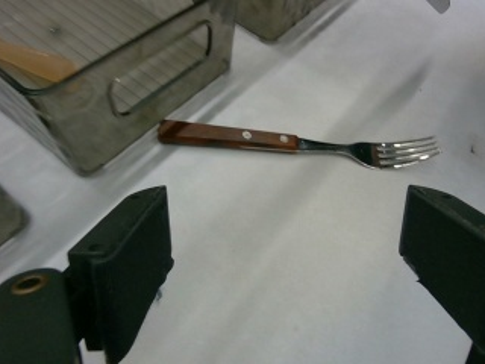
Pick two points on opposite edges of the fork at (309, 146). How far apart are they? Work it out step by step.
Real size ≈ 21.5 cm
Edge pixels: (157, 137), (436, 155)
Size in the image = √((436 − 157)² + (155 − 137)²) = 280 px
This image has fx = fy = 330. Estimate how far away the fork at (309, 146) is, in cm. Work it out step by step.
Distance from the camera = focal length × real size ÷ size in the image = 330 × 21.5 ÷ 280 = 25.3 cm
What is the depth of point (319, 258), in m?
0.207
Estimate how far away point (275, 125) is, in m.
0.256
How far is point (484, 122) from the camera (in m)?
0.293
